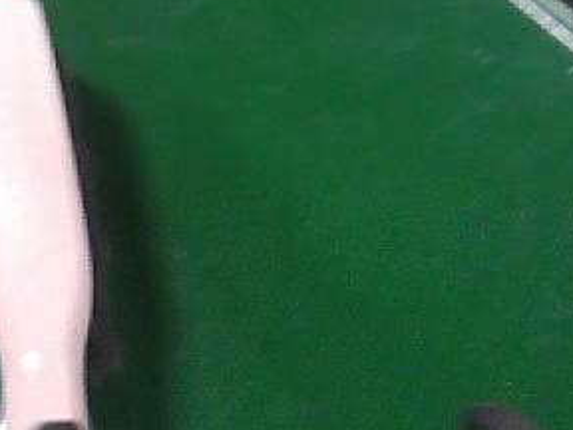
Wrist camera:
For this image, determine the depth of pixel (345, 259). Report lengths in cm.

Somewhere near 37.5 cm.

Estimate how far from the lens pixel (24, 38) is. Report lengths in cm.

Maybe 35.7 cm.

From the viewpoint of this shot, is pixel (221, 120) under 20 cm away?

no

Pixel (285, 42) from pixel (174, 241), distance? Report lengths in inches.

I get 4.2 in.

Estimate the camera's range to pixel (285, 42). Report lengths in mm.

About 427 mm from the camera.

